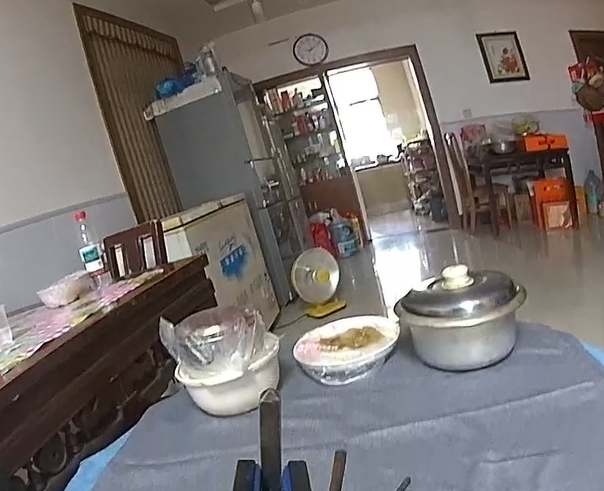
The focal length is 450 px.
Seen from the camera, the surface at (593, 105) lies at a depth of 4.10 m.
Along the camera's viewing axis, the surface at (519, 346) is 0.68 m out.
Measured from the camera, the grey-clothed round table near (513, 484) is 0.39 m away.
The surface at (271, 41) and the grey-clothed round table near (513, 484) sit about 5.03 m from each other.
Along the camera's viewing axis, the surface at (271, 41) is 4.68 m out.
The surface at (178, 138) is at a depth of 3.23 m.
